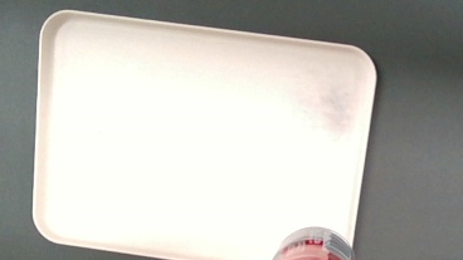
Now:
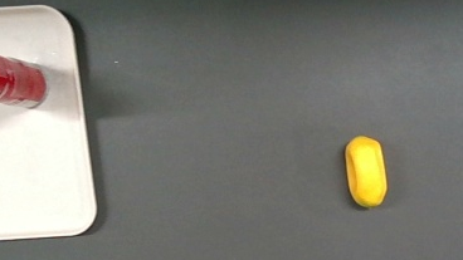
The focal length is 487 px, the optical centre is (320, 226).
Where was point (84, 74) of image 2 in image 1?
[371, 122]
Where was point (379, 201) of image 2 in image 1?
out of view
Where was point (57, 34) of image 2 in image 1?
[354, 76]
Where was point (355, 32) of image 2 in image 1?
out of view
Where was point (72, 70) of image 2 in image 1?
[359, 116]
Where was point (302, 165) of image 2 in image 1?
out of view
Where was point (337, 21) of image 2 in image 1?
out of view
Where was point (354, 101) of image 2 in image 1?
out of view
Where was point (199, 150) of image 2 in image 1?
out of view
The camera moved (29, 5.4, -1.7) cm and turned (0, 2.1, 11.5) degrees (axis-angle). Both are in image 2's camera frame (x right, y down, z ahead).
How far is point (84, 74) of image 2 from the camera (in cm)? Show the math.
Same point in image 1: (371, 122)
Lens distortion: small
Without the rotation = (371, 122) rotated by (0, -2.1, -11.5) degrees = (331, 116)
Shift in x = 331 - 84 = 247 px
Pixels from centre = 331 - 320 = 11 px
Depth = (focal length · move right - pixels from centre · move ahead) / shift = (487 · 29 - 11 · (-1.7)) / 247 = (14123 - (-18.7)) / 247 = 14141.7 / 247 = 57.3 cm
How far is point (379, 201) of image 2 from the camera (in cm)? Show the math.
Same point in image 1: out of view, so can't triangulate
Estimated depth ≈ 56.5 cm
